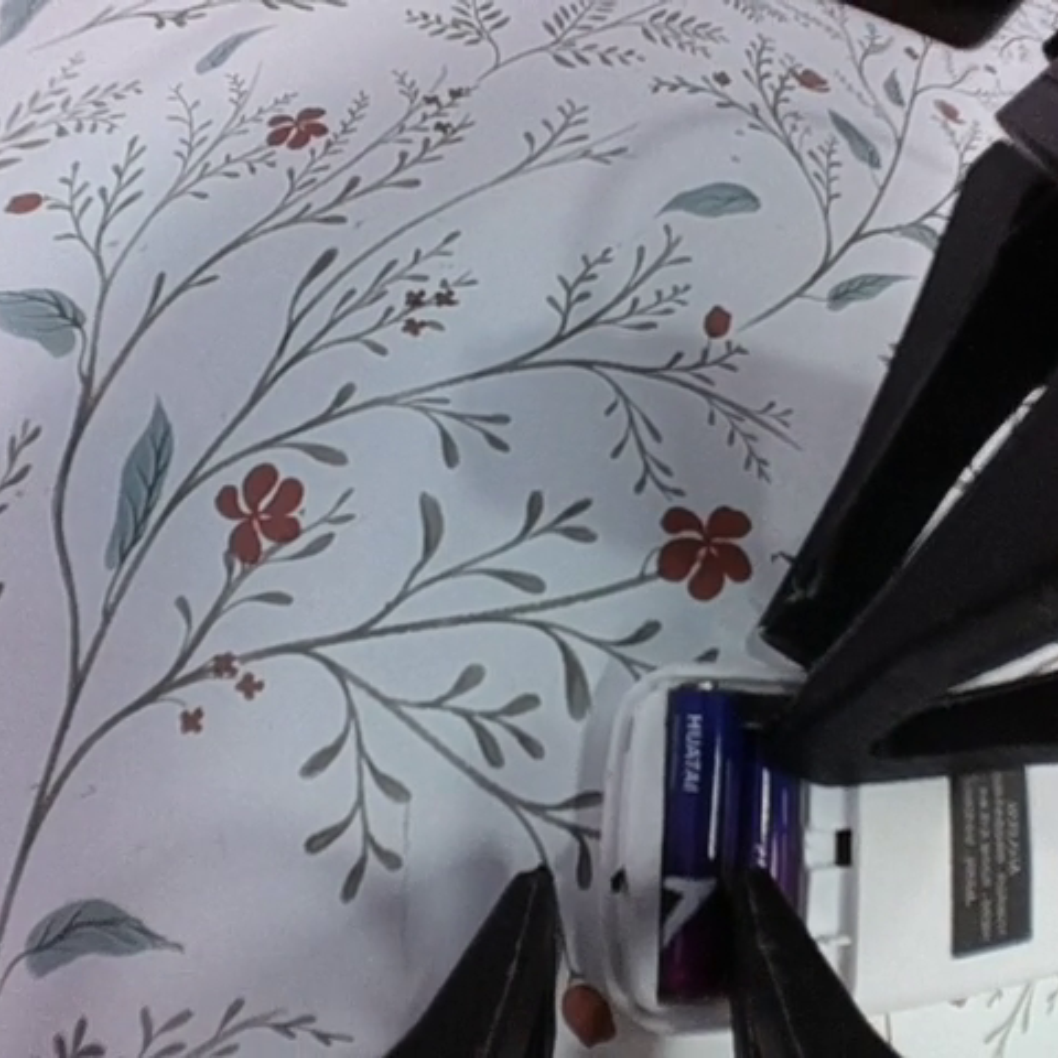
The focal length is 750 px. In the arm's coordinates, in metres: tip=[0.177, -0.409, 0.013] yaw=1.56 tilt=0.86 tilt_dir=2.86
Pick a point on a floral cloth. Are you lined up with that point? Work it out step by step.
Floral cloth: at (417, 353)
Going straight down, the gripper lands at: (642, 899)
Error right in the image ≈ -0.037 m
Error up in the image ≈ 0.087 m
Image right, in the arm's axes = (cos(yaw), sin(yaw)) = (cos(1.56), sin(1.56)) = (0.011, 1.000)
Image up, in the arm's axes = (-sin(yaw), cos(yaw)) = (-1.000, 0.011)
Move = error right · image right + error up · image up = -0.037 · (0.011, 1.000) + 0.087 · (-1.000, 0.011) = (-0.087, -0.036) m
Goal = tip + move = (0.177, -0.409) + (-0.087, -0.036) = (0.090, -0.445) m
Distance to move = √((-0.087)² + (-0.036)²) = 0.094 m
Lined up (within 0.02 m)? 0.094 ≥ 0.02, so no
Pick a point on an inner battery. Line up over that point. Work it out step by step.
Inner battery: at (730, 810)
Going straight down, the gripper lands at: (642, 899)
Error right in the image ≈ 0.011 m
Error up in the image ≈ 0.012 m
Image right, in the arm's axes = (cos(yaw), sin(yaw)) = (cos(1.56), sin(1.56)) = (0.011, 1.000)
Image up, in the arm's axes = (-sin(yaw), cos(yaw)) = (-1.000, 0.011)
Move = error right · image right + error up · image up = 0.011 · (0.011, 1.000) + 0.012 · (-1.000, 0.011) = (-0.012, 0.011) m
Goal = tip + move = (0.177, -0.409) + (-0.012, 0.011) = (0.165, -0.398) m
Distance to move = √((-0.012)² + 0.011²) = 0.016 m
Lined up already (within 0.02 m)? 0.016 < 0.02, so yes
